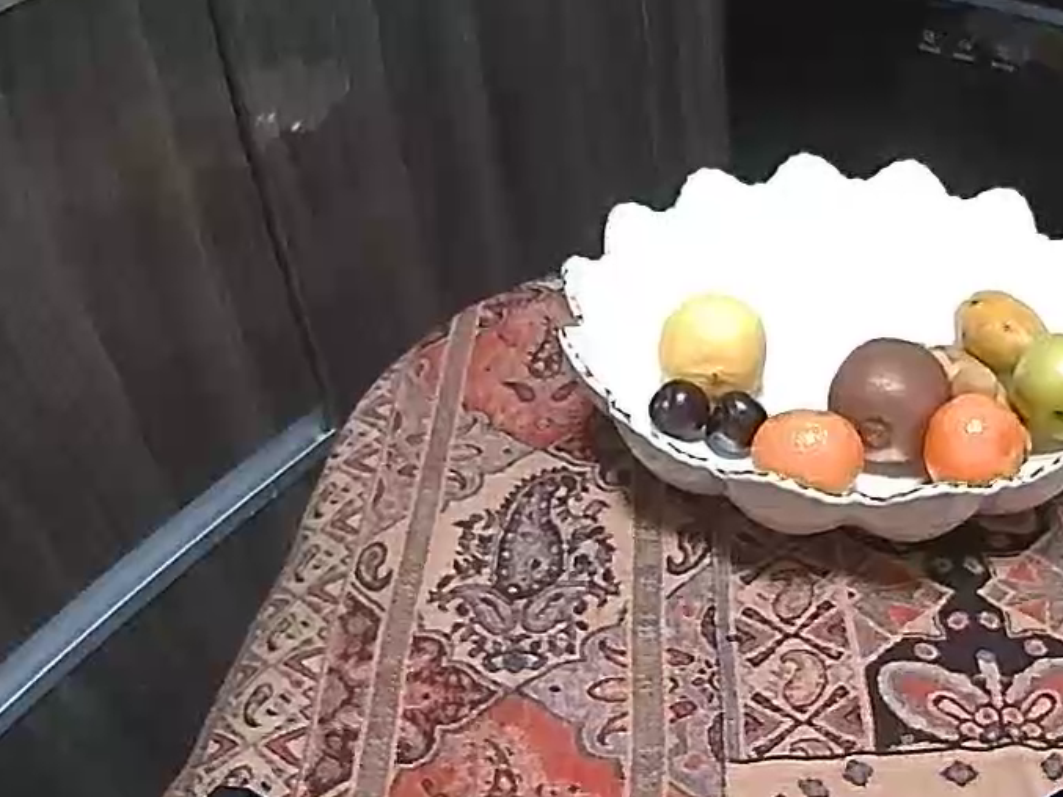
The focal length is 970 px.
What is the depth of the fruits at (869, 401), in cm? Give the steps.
Real size: about 4.6 cm
Edge pixels: (831, 389), (929, 420)
Apparent size = sqrt((929 - 831)^2 + (420 - 389)^2) = 103 px
Depth = focal length * real size / apparent size = 970 * 4.6 / 103 = 43.3 cm
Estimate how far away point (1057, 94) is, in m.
0.570
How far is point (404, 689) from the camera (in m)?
0.376
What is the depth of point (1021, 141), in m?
0.611
